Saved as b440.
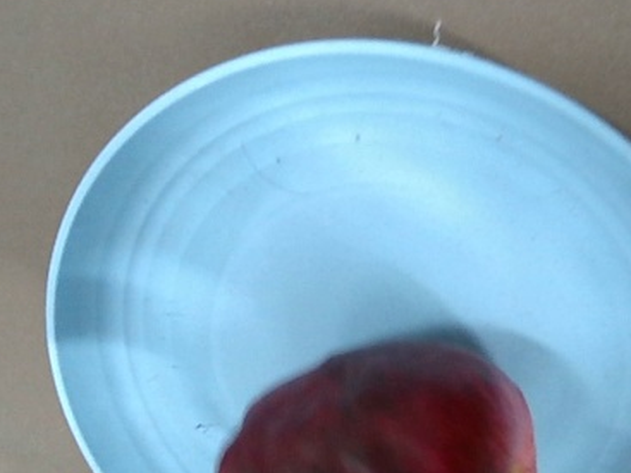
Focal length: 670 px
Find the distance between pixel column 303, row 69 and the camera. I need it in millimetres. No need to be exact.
171
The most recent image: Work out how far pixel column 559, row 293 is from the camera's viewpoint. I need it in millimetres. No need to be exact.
182
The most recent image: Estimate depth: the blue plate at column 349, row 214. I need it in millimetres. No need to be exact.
194
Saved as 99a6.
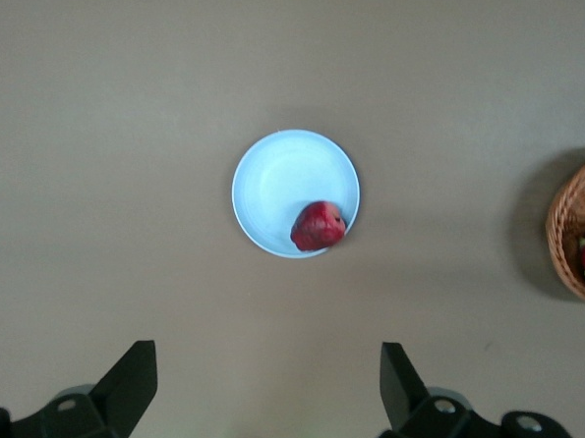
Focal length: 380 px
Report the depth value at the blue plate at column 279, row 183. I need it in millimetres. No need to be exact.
616
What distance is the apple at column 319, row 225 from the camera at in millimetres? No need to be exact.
556
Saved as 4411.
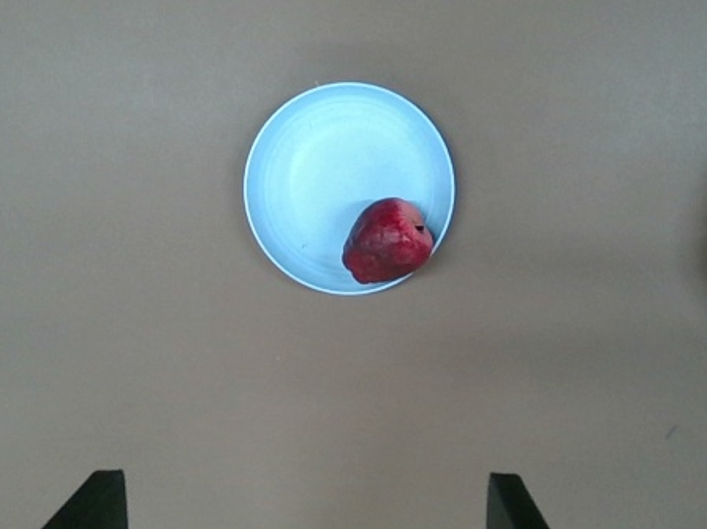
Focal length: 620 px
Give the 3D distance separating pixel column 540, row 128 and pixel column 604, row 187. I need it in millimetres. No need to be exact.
85
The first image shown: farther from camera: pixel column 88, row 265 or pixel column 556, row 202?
pixel column 88, row 265
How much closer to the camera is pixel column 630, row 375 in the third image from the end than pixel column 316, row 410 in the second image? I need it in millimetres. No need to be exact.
502
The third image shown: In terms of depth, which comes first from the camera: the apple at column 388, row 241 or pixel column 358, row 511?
apple at column 388, row 241
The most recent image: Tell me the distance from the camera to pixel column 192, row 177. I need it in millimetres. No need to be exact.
613
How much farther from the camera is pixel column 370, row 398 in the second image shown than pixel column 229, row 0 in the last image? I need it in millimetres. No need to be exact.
91
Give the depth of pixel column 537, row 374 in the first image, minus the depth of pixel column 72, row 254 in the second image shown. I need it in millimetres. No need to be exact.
-470
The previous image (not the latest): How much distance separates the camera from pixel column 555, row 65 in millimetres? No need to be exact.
569
